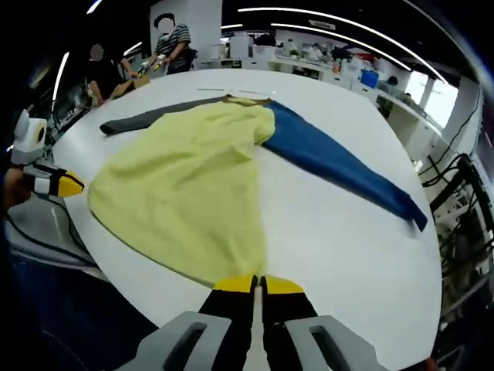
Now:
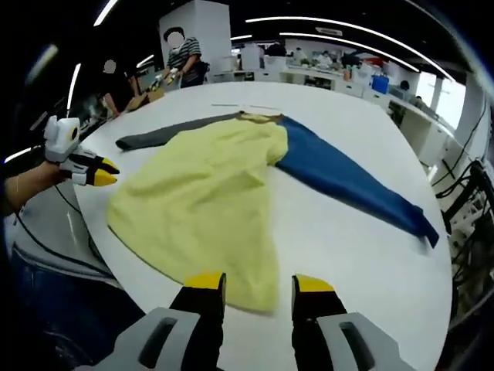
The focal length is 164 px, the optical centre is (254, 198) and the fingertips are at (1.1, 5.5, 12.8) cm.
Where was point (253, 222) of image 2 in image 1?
[240, 198]
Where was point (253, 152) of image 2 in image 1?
[240, 132]
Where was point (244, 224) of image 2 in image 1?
[230, 200]
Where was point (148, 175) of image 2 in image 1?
[132, 155]
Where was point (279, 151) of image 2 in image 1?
[266, 131]
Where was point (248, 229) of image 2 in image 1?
[235, 206]
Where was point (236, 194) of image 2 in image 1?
[222, 171]
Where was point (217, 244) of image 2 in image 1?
[202, 222]
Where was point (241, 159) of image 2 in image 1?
[228, 139]
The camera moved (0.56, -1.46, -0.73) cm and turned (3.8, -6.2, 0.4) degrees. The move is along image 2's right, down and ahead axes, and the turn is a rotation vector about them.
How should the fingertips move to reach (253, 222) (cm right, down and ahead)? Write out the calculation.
Match in image 1: (240, 198)
Lens distortion: small
Without the rotation = (240, 198) rotated by (-3.8, 6.2, -0.4) degrees = (258, 209)
Shift in y = 209 − 222 = -13 px
Pixels from centre = 209 − 198 = 11 px
Depth = (focal length × move down − pixels from centre × move ahead) ÷ shift = (164 × (-1.46) − 11 × (-0.73)) ÷ (-13) = (-239.44 − (-8.03)) ÷ (-13) = -231.41 ÷ (-13) = 17.8 cm
Right of the camera = (x − centre x) × depth ÷ focal length = (253 − 254) × 17.8 ÷ 164 = -0.1 cm
Down from the camera = (y − centre y) × depth ÷ focal length = (222 − 198) × 17.8 ÷ 164 = 2.6 cm
Offset = (right, down, depth) − fingertips = (-0.1, 2.6, 17.8) − (1.1, 5.5, 12.8) = (-1.2, -2.9, 5.0) cm
Would closing now pinch that exact spot? no
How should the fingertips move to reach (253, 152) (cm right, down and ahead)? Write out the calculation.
Match in image 1: (240, 132)
Lens distortion: small
Without the rotation = (240, 132) rotated by (-3.8, 6.2, -0.4) degrees = (257, 145)
Shift in y = 145 − 152 = -7 px, too small to triangulate
Estimated depth ≈ 27.3 cm
Right of the camera = (x − centre x) × depth ÷ focal length = (253 − 254) × 27.3 ÷ 164 = -0.2 cm
Down from the camera = (y − centre y) × depth ÷ focal length = (152 − 198) × 27.3 ÷ 164 = -7.7 cm
Offset = (right, down, depth) − fingertips = (-0.2, -7.7, 27.3) − (1.1, 5.5, 12.8) = (-1.3, -13.2, 14.5) cm
Would closing now pinch that exact spot? no
